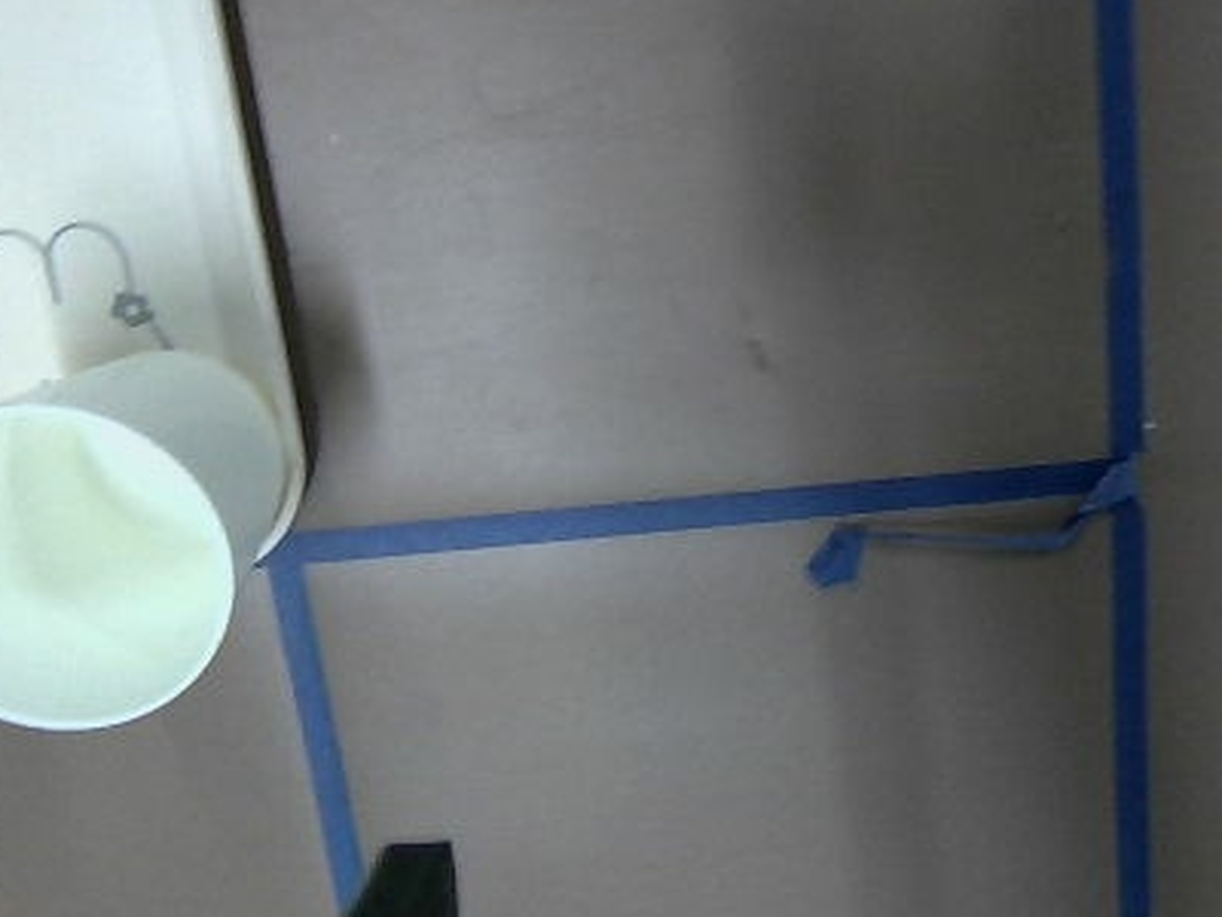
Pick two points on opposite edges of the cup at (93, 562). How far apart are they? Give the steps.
Actual size ≈ 7.6 cm
Endpoints: (30, 394), (149, 712)
Apparent size = √((149 − 30)² + (712 − 394)²) = 340 px
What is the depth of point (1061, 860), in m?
0.439
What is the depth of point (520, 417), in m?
0.390
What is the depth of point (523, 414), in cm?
39.0
